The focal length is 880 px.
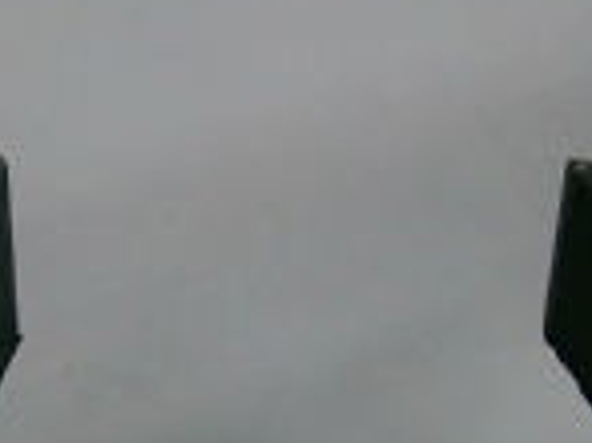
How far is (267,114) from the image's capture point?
0.215 meters

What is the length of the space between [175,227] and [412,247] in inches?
2.05

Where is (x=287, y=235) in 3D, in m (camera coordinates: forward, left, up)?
(0.193, 0.002, -0.003)

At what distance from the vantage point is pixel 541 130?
222 millimetres

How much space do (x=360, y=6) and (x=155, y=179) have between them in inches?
3.36

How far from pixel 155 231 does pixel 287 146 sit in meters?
0.040

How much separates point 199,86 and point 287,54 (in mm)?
27

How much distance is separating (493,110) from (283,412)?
0.100m

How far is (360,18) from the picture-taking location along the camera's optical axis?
242mm

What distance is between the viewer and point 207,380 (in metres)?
0.169

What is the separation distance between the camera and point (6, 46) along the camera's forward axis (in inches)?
8.63

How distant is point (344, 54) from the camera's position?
0.232 m

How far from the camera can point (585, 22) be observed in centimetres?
25.2

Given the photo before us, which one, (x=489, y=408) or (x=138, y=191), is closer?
(x=489, y=408)

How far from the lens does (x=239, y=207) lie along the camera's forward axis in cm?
19.6

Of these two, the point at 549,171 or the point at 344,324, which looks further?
the point at 549,171

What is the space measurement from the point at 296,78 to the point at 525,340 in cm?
8.6

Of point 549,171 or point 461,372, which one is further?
point 549,171

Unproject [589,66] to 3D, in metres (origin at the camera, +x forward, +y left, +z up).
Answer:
(0.240, -0.077, 0.042)

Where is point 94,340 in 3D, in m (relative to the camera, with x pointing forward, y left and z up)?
(0.171, 0.040, -0.023)

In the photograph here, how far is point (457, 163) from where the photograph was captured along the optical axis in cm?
21.3
